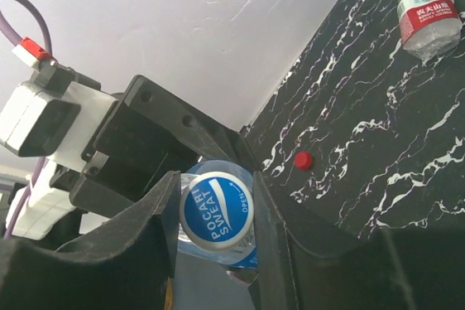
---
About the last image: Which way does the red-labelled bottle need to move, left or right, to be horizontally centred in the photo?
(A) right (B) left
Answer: (B) left
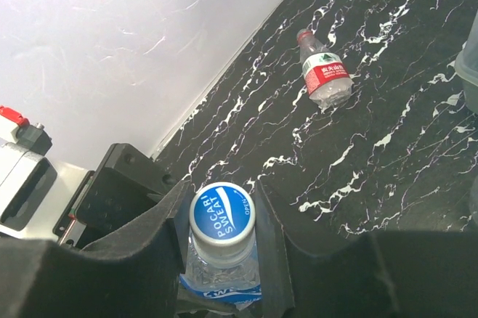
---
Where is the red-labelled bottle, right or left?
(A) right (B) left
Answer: (A) right
